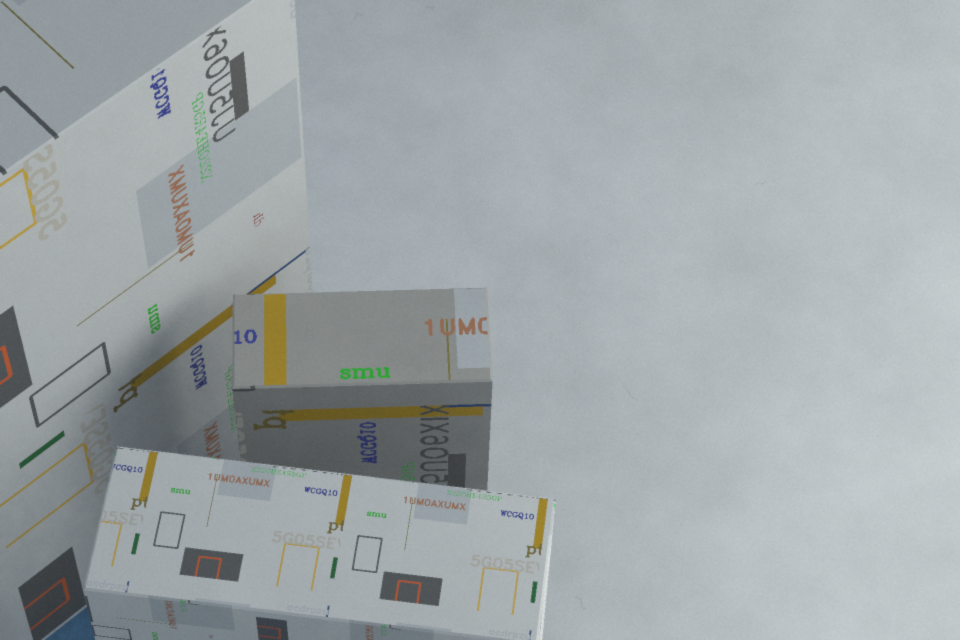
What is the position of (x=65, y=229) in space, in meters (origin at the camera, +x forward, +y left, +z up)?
(0.880, 0.143, 0.031)

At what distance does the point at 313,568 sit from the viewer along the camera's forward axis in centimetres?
88.7

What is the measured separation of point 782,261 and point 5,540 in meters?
0.40

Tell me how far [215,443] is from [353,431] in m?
0.12

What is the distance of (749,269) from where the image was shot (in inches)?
46.79

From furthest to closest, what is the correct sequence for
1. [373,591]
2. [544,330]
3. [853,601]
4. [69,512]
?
[544,330]
[853,601]
[69,512]
[373,591]

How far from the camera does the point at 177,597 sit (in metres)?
0.88

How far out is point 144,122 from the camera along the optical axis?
34.32 inches

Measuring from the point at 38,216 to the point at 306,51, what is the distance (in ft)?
1.34

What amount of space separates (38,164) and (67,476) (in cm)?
19.3

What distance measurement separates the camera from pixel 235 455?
3.592 ft

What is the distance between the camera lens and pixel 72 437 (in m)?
0.98

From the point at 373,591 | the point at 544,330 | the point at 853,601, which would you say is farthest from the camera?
the point at 544,330

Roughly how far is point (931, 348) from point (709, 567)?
0.16 m

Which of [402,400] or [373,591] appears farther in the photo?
[402,400]

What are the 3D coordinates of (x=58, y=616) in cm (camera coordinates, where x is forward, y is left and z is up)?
(107.2, 17.8, -12.5)

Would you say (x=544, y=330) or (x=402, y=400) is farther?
(x=544, y=330)

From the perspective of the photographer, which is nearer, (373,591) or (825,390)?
(373,591)

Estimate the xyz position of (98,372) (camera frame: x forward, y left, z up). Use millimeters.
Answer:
(961, 144, -20)

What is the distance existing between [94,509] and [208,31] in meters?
0.25

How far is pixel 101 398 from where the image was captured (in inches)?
38.43

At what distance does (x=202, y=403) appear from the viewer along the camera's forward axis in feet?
3.41

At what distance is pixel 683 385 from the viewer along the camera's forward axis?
1153mm
